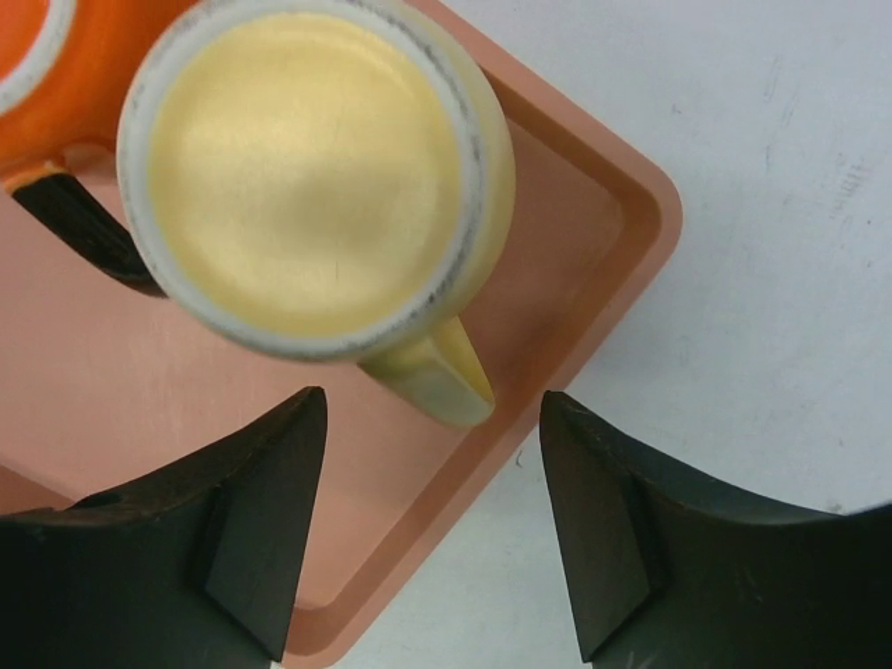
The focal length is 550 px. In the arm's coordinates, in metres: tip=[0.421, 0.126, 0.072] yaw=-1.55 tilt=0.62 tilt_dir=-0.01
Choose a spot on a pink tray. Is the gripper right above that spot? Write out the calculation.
Pink tray: pixel (116, 386)
Spot straight below the gripper: (430, 343)
Offset right in the picture ≈ -0.116 m
Offset up in the picture ≈ -0.015 m
Picture right, in the arm's axes = (cos(yaw), sin(yaw)) = (cos(-1.55), sin(-1.55)) = (0.021, -1.000)
Picture up, in the arm's axes = (-sin(yaw), cos(yaw)) = (1.000, 0.021)
Move = offset right · picture right + offset up · picture up = -0.116 · (0.021, -1.000) + (-0.015) · (1.000, 0.021) = (-0.017, 0.116) m
Target = tip + move = (0.421, 0.126) + (-0.017, 0.116) = (0.404, 0.242) m
Length of the move = √((-0.017)² + 0.116²) = 0.117 m
Lined up (within 0.02 m)? 0.117 ≥ 0.02, so no
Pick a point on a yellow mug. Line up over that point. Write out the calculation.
Yellow mug: pixel (317, 156)
Spot straight below the gripper: (430, 343)
Offset right in the picture ≈ -0.018 m
Offset up in the picture ≈ 0.060 m
Picture right, in the arm's axes = (cos(yaw), sin(yaw)) = (cos(-1.55), sin(-1.55)) = (0.021, -1.000)
Picture up, in the arm's axes = (-sin(yaw), cos(yaw)) = (1.000, 0.021)
Move = offset right · picture right + offset up · picture up = -0.018 · (0.021, -1.000) + 0.060 · (1.000, 0.021) = (0.060, 0.019) m
Target = tip + move = (0.421, 0.126) + (0.060, 0.019) = (0.481, 0.145) m
Length of the move = √(0.060² + 0.019²) = 0.063 m
Lined up to begin with (within 0.02 m)? 0.063 ≥ 0.02, so no
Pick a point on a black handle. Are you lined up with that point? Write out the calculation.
Black handle: pixel (57, 201)
Spot straight below the gripper: (430, 343)
Offset right in the picture ≈ -0.079 m
Offset up in the picture ≈ 0.054 m
Picture right, in the arm's axes = (cos(yaw), sin(yaw)) = (cos(-1.55), sin(-1.55)) = (0.021, -1.000)
Picture up, in the arm's axes = (-sin(yaw), cos(yaw)) = (1.000, 0.021)
Move = offset right · picture right + offset up · picture up = -0.079 · (0.021, -1.000) + 0.054 · (1.000, 0.021) = (0.052, 0.080) m
Target = tip + move = (0.421, 0.126) + (0.052, 0.080) = (0.473, 0.206) m
Length of the move = √(0.052² + 0.080²) = 0.095 m
Lined up (within 0.02 m)? 0.095 ≥ 0.02, so no
